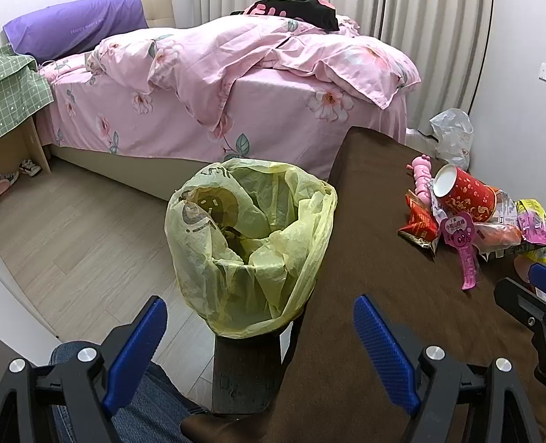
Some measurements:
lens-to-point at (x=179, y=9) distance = 1.93 meters
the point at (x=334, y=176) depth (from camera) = 0.47 meters
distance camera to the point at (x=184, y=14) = 2.01 meters
